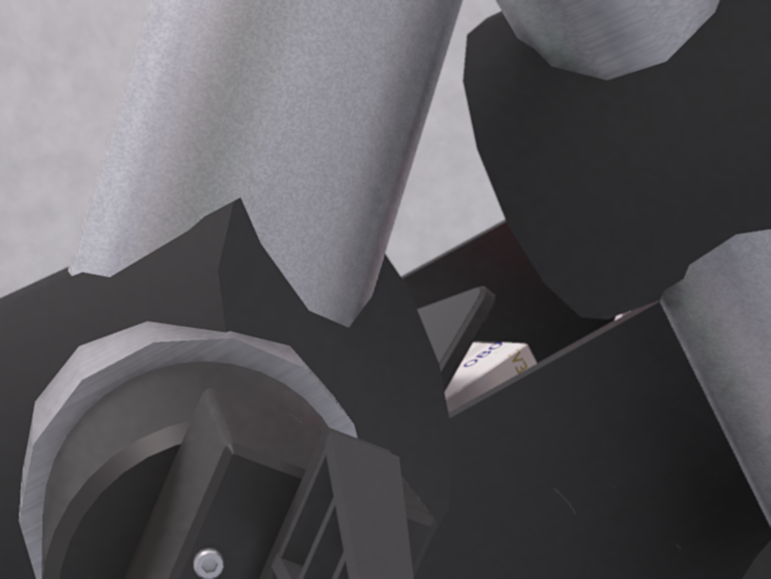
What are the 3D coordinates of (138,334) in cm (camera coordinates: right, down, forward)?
(-5.6, 1.0, 36.8)

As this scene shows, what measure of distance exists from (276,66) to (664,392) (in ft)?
0.861

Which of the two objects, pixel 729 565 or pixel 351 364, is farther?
pixel 729 565

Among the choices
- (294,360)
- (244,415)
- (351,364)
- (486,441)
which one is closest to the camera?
(244,415)

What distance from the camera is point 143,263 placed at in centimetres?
39.1

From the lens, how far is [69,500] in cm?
30.4

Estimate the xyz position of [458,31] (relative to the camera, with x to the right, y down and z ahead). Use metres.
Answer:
(0.155, -0.551, 3.452)

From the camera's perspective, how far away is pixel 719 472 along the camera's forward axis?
60.5 centimetres

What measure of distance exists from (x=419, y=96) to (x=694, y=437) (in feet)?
0.795

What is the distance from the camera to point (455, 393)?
74.3 cm

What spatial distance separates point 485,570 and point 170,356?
0.272 meters

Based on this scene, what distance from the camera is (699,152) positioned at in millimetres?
440

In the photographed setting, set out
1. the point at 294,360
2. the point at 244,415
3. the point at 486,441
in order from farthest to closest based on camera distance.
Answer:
the point at 486,441
the point at 294,360
the point at 244,415

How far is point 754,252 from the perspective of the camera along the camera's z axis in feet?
1.504

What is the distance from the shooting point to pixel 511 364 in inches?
29.73

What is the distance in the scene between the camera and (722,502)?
0.608m

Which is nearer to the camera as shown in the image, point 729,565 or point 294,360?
point 294,360

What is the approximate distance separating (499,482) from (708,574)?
0.296 feet

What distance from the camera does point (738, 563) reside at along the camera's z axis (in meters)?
0.612

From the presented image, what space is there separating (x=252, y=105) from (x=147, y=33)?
39 millimetres

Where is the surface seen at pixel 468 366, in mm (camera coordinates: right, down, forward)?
(40, 37, 770)

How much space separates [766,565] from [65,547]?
32.2 cm
